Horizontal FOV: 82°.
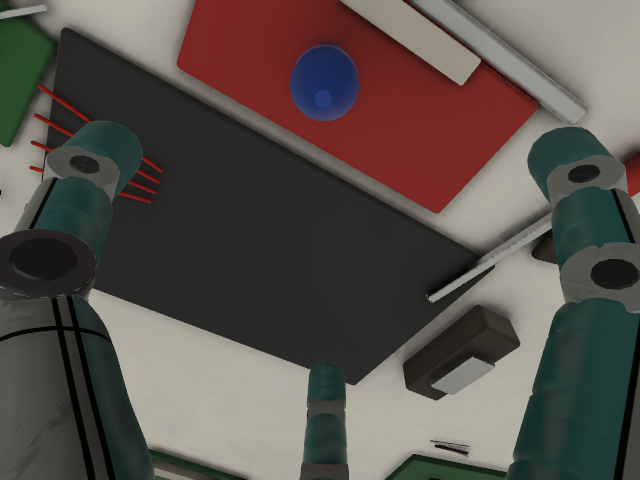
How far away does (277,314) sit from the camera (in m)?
0.491

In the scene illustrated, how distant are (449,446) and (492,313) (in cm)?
39.2

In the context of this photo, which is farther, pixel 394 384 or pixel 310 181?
pixel 394 384

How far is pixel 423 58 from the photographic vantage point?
0.277 metres

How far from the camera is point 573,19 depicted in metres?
0.287

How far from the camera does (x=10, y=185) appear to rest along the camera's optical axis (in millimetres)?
398

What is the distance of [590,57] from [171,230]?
0.426m

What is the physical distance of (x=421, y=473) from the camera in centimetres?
76.2

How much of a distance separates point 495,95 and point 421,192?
10.3 cm

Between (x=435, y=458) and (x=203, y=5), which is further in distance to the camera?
(x=435, y=458)

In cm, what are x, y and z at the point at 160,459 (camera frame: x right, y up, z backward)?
(-33.2, -45.7, -76.9)

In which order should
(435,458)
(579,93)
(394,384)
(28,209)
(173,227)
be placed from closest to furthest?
(28,209) < (579,93) < (173,227) < (394,384) < (435,458)

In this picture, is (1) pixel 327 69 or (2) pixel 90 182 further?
(1) pixel 327 69

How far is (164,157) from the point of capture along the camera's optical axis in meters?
0.360

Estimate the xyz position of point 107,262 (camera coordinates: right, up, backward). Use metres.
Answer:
(-0.257, -0.027, -0.447)

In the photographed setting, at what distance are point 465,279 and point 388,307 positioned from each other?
0.338 ft

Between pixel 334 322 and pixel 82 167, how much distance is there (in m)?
0.442

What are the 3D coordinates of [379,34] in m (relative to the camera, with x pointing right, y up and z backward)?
(0.045, 0.157, -0.282)

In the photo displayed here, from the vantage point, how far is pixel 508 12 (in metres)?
0.286

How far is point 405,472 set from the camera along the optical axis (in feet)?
2.501

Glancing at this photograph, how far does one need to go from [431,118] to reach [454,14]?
0.253 feet

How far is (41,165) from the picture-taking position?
1.253 ft

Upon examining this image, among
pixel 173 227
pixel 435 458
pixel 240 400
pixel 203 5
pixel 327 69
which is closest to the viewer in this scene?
pixel 327 69
